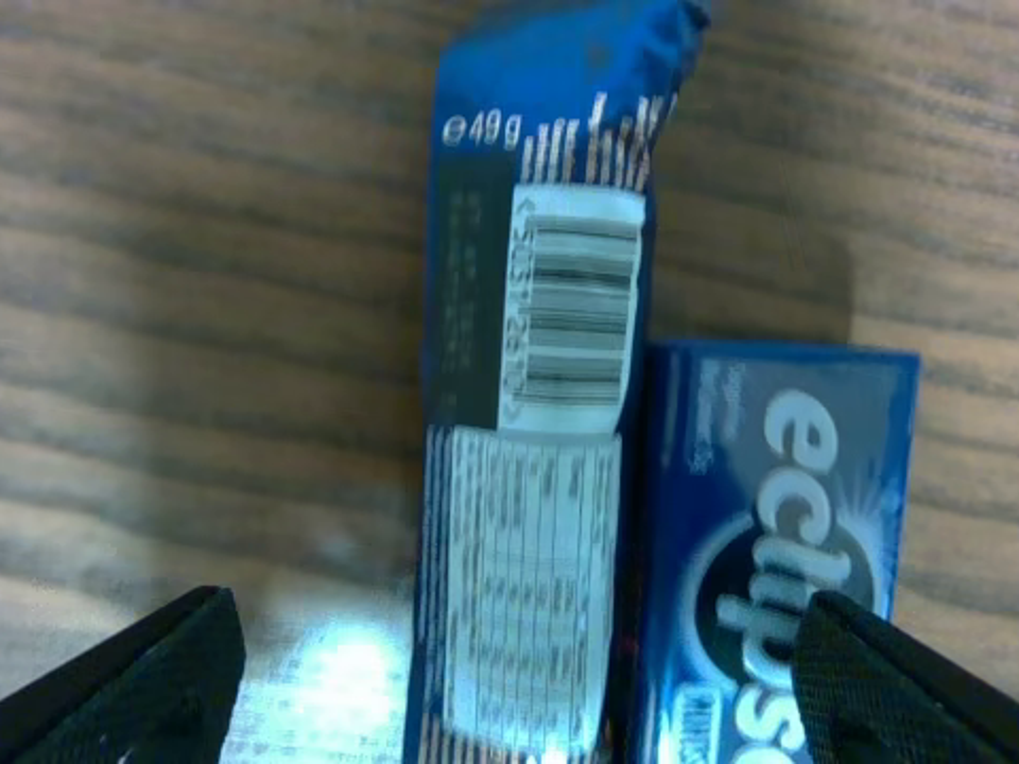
the barcode located at <576, 223> breadth	0.6 inches
true length of the barcode located at <576, 223>	1.2 inches
